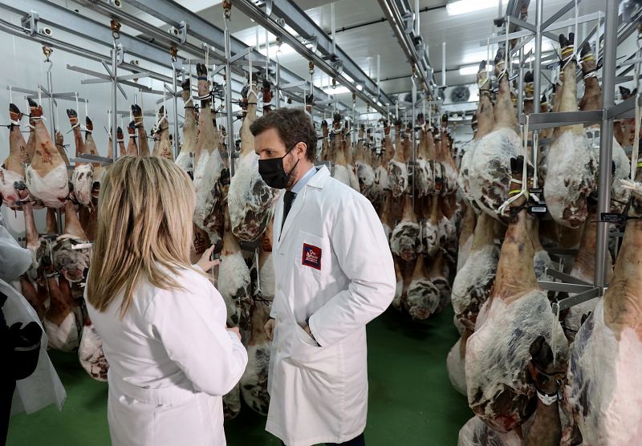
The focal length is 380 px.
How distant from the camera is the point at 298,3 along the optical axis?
3371 millimetres

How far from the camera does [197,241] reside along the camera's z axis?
295 cm

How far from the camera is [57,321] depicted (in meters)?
3.40

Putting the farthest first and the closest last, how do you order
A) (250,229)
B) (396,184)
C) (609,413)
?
1. (396,184)
2. (250,229)
3. (609,413)

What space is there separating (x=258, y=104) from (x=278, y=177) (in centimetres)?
148

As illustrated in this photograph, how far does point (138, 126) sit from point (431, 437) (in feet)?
10.6

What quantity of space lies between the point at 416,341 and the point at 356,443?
252 centimetres

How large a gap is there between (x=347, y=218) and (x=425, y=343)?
300 cm

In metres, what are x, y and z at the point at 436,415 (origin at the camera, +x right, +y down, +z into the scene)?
(0.87, 1.45, 2.86)

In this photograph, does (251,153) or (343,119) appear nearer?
(251,153)

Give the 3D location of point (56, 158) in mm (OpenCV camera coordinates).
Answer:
(-2126, -520, 3053)

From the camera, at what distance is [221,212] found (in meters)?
2.69

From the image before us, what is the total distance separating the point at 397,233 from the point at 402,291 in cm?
76

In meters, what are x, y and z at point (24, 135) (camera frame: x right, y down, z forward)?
(-3.67, -1.09, 4.70)

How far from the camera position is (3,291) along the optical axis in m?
1.82

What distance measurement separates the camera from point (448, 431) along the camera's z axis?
8.79 ft

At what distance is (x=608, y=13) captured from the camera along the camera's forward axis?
5.37 feet

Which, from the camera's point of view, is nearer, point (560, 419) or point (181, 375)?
point (181, 375)

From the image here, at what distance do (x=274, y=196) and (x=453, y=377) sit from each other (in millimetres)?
2077

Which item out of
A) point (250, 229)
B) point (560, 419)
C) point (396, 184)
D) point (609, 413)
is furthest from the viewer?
point (396, 184)

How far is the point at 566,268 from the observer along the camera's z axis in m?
2.64

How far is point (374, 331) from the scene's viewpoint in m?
4.45

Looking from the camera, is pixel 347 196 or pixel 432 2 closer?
pixel 347 196
